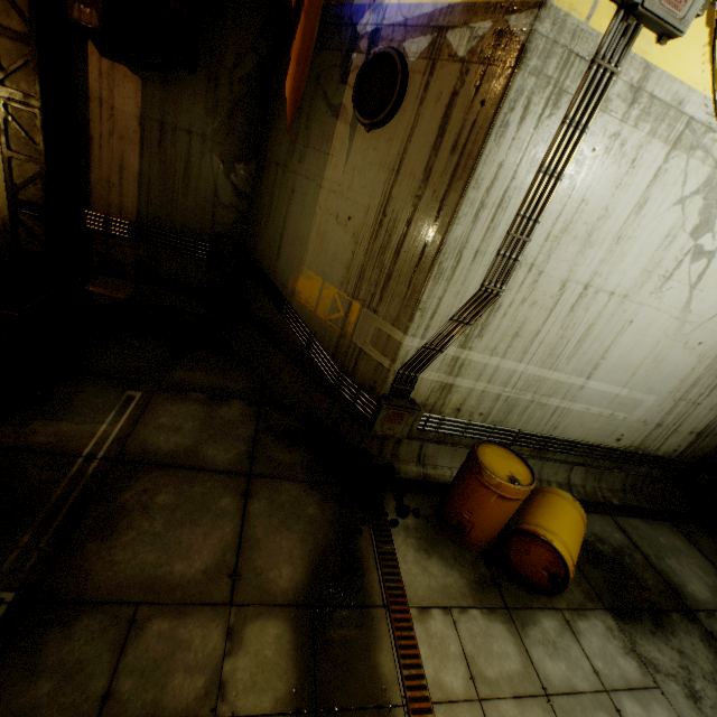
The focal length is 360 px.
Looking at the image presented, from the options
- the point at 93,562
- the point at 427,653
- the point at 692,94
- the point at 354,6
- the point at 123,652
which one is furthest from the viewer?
the point at 354,6

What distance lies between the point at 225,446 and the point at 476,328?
366 centimetres

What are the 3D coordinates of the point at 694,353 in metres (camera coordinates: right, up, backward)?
(5.09, 0.08, -5.43)

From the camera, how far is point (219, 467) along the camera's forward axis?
4.45 meters

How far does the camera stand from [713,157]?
13.1ft

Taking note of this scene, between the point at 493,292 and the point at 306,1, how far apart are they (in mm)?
3766

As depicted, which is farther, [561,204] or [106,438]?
[106,438]

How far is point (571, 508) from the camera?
4.69 meters

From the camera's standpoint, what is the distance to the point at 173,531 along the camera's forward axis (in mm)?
3611

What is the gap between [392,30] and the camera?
13.7ft

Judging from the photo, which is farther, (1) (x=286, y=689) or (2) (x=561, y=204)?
(2) (x=561, y=204)

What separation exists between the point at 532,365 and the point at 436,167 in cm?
297

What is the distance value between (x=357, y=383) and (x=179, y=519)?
274cm

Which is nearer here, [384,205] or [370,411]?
[384,205]

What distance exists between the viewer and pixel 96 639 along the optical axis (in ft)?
9.00

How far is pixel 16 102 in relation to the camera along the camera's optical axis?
200 inches

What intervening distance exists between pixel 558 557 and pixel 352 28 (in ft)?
22.5

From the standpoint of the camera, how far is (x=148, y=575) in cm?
322

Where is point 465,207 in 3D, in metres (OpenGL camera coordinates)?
(1.16, 1.63, -3.88)

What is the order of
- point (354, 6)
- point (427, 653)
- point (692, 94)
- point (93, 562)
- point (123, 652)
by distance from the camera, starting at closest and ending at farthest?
point (123, 652) → point (93, 562) → point (427, 653) → point (692, 94) → point (354, 6)

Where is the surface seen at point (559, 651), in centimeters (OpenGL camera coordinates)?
(213, -311, -380)

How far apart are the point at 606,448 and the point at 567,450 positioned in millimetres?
739

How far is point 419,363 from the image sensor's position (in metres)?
4.78
